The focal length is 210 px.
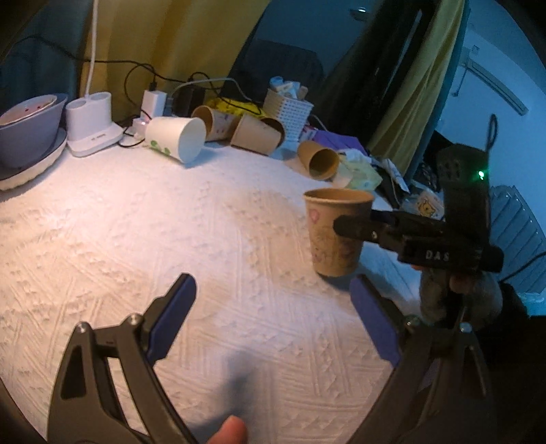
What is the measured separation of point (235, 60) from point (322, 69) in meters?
0.675

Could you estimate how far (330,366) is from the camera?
0.148 meters

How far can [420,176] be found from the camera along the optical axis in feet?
4.083

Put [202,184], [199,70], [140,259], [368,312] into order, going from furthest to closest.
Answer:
1. [199,70]
2. [202,184]
3. [140,259]
4. [368,312]

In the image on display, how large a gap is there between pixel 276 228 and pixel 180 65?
1.195 feet

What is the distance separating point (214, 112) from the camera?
324 millimetres

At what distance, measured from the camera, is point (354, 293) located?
108 mm

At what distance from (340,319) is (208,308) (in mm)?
132

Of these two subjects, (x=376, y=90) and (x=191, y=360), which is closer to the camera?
(x=191, y=360)

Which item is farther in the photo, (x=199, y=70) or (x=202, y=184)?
(x=199, y=70)

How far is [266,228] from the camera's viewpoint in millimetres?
255

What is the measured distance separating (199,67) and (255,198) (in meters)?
0.310

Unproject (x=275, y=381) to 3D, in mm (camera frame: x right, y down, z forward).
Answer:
(3, 124, 127)

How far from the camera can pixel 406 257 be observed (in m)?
0.123

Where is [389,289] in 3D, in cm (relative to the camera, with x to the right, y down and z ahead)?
(16.8, 9.7, 25.0)

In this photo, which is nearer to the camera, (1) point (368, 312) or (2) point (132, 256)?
(1) point (368, 312)

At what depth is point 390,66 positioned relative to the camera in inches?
29.77

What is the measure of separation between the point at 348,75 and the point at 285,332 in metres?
1.280

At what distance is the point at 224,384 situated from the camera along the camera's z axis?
0.371ft

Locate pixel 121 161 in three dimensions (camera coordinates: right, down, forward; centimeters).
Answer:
(-22.1, -8.8, 24.0)

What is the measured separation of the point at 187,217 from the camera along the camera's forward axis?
0.219 meters

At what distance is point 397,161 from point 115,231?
4.158 ft

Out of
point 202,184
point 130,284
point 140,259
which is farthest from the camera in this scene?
point 202,184
